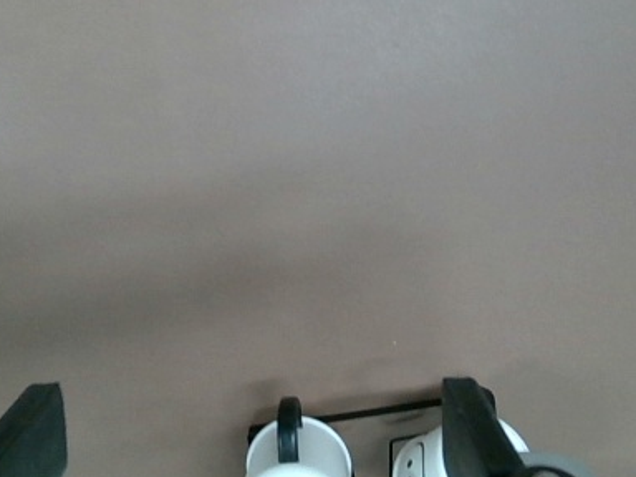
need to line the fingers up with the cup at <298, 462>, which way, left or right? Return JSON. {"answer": "right"}
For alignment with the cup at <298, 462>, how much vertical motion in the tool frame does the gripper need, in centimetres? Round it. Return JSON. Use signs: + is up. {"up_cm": -22}
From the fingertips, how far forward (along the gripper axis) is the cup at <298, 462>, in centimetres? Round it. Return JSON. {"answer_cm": 31}
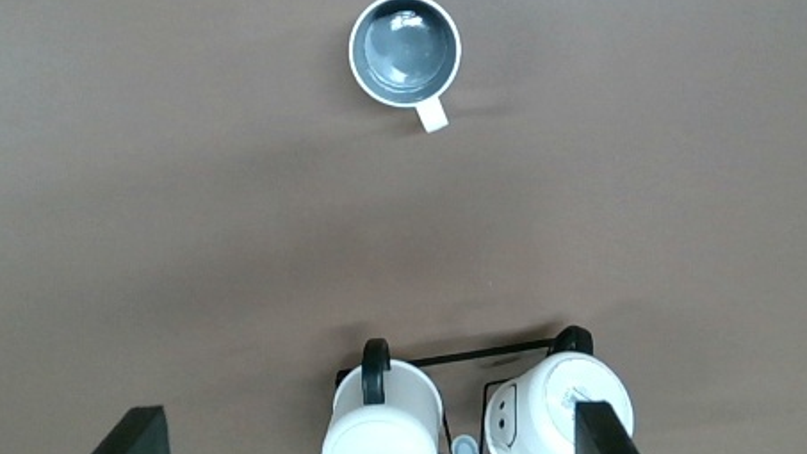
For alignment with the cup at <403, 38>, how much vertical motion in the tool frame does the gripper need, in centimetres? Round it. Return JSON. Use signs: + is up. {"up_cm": 12}
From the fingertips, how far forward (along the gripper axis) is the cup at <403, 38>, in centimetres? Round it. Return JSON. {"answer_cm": 42}
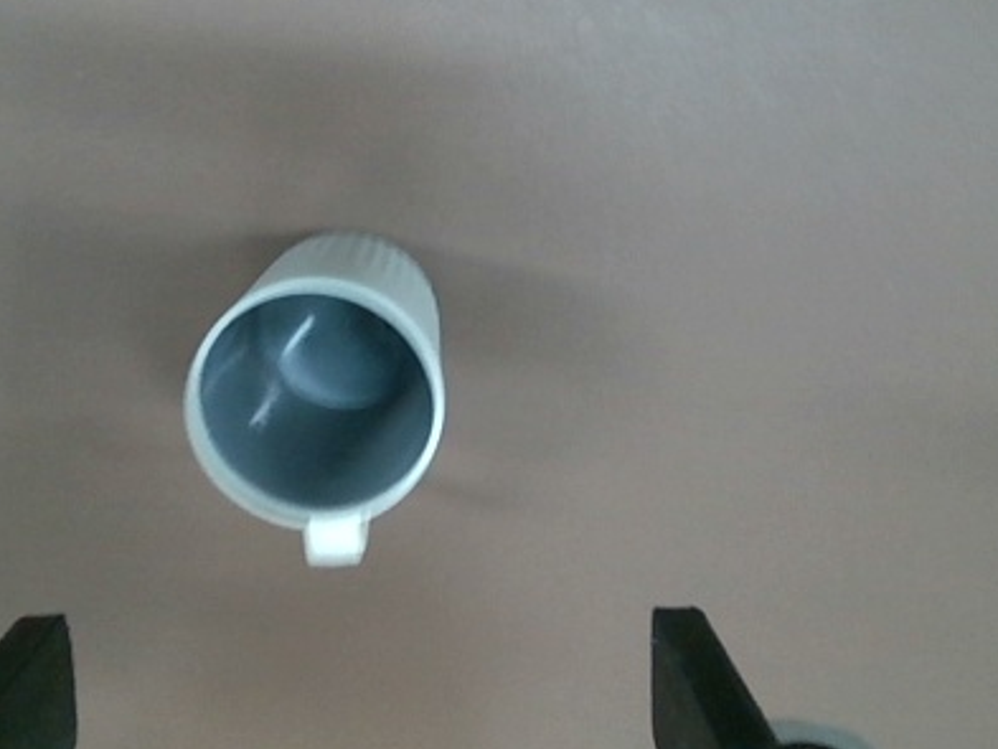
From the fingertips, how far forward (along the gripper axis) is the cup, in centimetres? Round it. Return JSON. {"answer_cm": 24}
